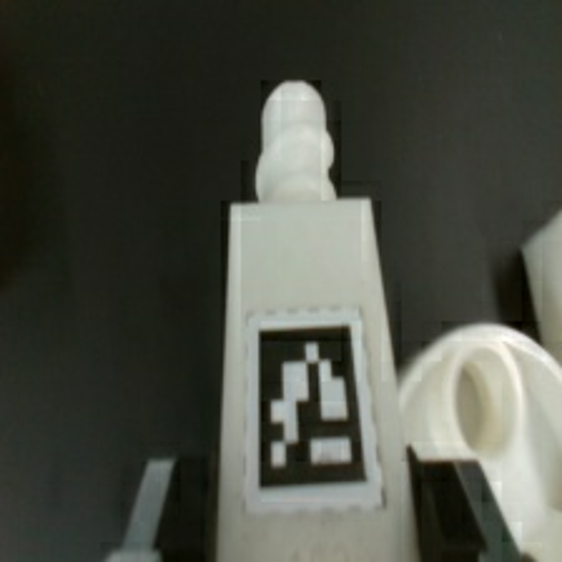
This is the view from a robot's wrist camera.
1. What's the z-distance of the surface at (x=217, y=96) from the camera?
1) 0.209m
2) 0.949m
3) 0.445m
1) 0.209m
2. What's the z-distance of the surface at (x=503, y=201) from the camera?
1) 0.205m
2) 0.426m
1) 0.205m
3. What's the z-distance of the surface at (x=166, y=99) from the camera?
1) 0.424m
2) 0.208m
2) 0.208m
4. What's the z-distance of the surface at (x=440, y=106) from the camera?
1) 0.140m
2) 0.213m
2) 0.213m
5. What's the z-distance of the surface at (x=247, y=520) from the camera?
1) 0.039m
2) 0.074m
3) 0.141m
2) 0.074m
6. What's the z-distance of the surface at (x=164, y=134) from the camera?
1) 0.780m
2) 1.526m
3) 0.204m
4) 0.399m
3) 0.204m
